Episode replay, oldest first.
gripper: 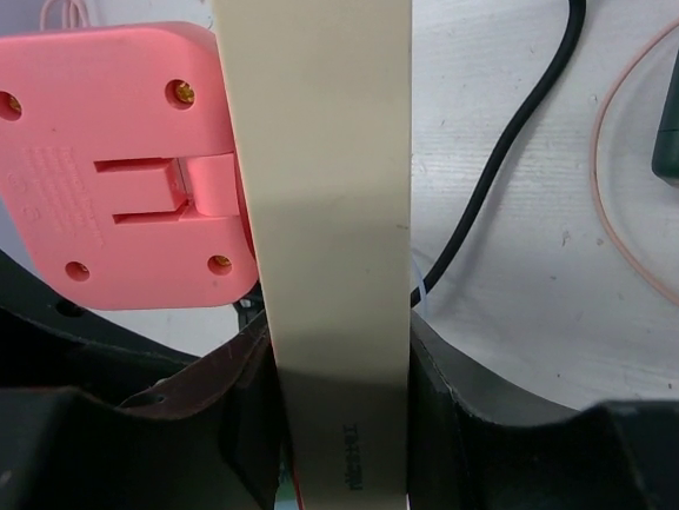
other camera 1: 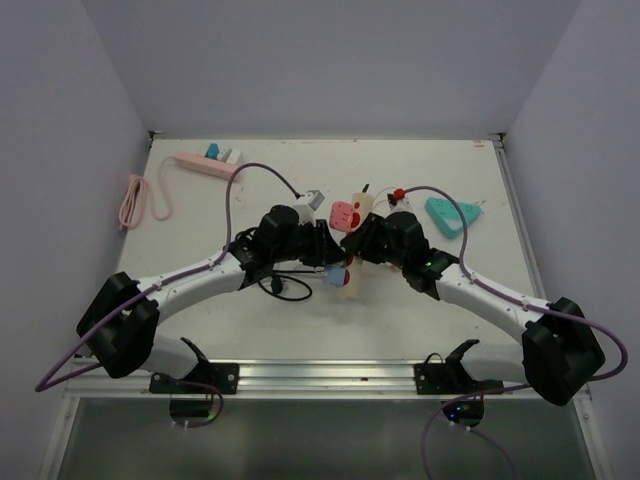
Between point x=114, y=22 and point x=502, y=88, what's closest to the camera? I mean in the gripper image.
Point x=502, y=88.
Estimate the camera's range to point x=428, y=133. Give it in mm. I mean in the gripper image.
Roughly 270 mm.
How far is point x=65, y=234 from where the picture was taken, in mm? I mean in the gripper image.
Roughly 106 mm.
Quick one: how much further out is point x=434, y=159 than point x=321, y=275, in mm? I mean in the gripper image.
Roughly 180 mm.
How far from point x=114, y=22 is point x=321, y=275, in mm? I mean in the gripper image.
Roughly 593 mm.
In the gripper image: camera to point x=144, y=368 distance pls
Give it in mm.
Roughly 151 mm.
